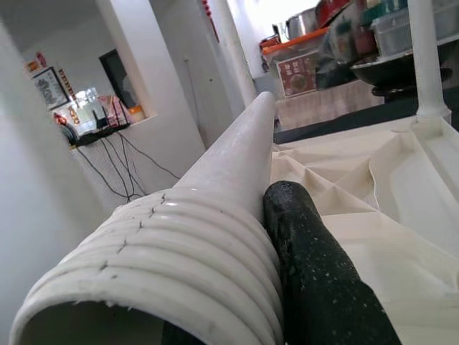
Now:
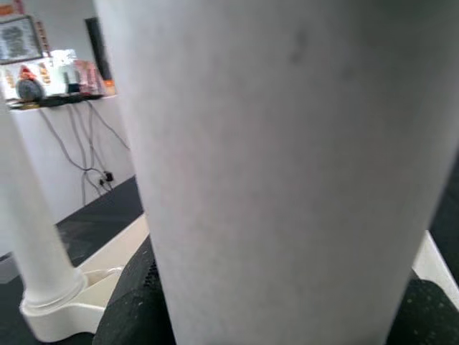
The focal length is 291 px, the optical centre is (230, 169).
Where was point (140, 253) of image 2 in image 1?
on the gripper
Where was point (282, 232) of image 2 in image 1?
out of view
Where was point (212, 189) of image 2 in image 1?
out of view
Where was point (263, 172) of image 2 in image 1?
out of view
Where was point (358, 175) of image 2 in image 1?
out of view
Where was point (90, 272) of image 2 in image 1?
hidden
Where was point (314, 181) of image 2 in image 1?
out of view
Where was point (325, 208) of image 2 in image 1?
out of view
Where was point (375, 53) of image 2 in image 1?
out of view
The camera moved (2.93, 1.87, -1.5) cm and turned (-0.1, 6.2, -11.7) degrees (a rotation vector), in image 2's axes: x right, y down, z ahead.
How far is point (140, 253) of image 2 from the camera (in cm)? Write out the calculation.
Match in image 1: it moves with the camera, so can't triangulate
Depth ≈ 7.6 cm
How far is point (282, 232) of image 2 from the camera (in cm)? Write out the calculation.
Match in image 1: out of view, so can't triangulate
Depth ≈ 5.4 cm
